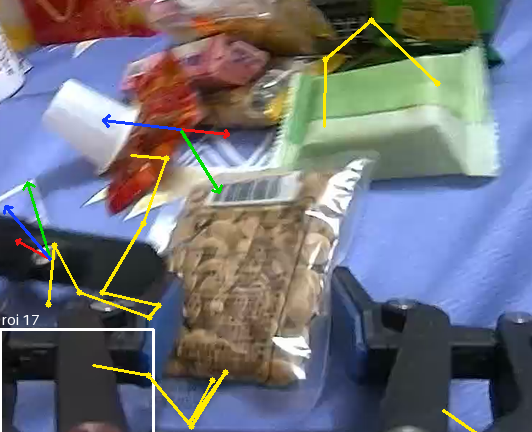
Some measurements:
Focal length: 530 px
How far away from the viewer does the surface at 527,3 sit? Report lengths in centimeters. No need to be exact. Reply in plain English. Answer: The camera is 29 cm from the surface at 527,3.
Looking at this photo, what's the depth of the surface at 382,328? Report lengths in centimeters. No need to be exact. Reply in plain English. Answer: Somewhere near 10 cm.
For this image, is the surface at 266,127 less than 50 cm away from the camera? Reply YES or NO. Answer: YES
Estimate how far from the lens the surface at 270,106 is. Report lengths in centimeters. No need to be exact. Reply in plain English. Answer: Estimated at 25 cm.
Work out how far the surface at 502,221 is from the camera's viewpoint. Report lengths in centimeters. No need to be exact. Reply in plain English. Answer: Maybe 16 cm.
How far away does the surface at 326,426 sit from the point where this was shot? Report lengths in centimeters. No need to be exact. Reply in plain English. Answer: The depth is 13 cm.
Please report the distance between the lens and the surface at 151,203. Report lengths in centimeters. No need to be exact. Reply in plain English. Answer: Maybe 25 cm.
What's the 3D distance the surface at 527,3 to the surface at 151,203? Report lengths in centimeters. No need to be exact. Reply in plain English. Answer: approx 26 cm
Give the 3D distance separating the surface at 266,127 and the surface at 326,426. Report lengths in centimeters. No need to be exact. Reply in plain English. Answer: 16 cm
